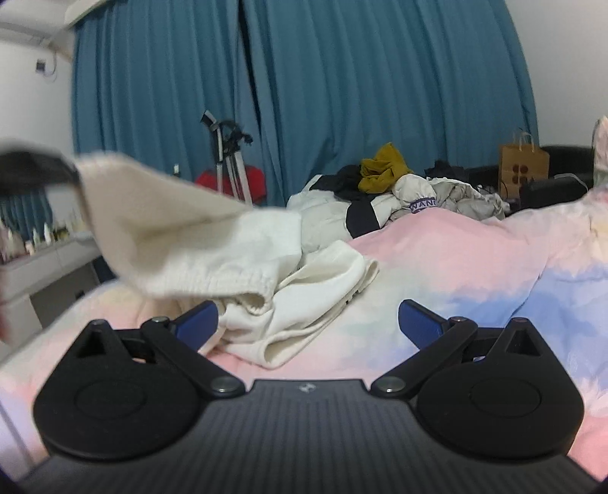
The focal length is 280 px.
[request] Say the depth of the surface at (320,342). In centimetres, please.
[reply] About 29.5 cm
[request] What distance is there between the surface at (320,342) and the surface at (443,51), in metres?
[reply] About 1.777 m
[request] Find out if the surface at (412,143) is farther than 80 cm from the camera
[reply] Yes
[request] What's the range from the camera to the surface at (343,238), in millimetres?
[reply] About 1022 mm
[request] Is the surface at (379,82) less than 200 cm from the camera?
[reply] Yes
